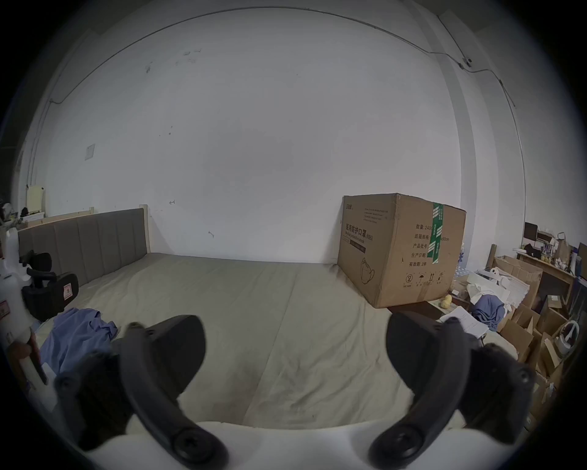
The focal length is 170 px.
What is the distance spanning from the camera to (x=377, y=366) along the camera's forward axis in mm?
360

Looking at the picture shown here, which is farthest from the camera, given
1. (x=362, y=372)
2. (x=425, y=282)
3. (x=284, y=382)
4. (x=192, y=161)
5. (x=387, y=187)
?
(x=387, y=187)

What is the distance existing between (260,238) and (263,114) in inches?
35.06

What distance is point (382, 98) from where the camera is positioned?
1.038 metres

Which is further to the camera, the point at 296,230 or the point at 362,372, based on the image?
the point at 296,230

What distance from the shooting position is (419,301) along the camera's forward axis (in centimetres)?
69.5

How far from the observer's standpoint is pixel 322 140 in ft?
3.606

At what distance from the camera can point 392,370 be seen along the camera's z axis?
0.336 meters

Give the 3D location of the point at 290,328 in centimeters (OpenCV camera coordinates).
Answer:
(-1.0, 31.4, 53.6)

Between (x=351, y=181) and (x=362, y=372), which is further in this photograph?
(x=351, y=181)

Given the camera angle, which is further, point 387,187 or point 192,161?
point 387,187

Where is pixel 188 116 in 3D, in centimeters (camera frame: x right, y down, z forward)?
(-80.6, -91.3, 97.1)

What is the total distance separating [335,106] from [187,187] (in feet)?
4.071

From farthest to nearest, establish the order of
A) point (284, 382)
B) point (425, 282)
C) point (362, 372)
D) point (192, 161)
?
point (192, 161) → point (425, 282) → point (362, 372) → point (284, 382)

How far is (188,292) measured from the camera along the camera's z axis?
662 mm

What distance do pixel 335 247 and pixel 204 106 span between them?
1475mm

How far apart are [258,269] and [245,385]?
0.763m

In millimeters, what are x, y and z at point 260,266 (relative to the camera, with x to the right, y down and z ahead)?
(-204, 199, 1078)

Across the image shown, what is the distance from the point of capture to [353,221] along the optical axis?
101.8 centimetres

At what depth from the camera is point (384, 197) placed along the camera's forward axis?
0.675 m

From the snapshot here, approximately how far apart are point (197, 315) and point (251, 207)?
31.02 inches

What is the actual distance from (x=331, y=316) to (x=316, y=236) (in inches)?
26.93

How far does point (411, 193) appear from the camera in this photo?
1206mm
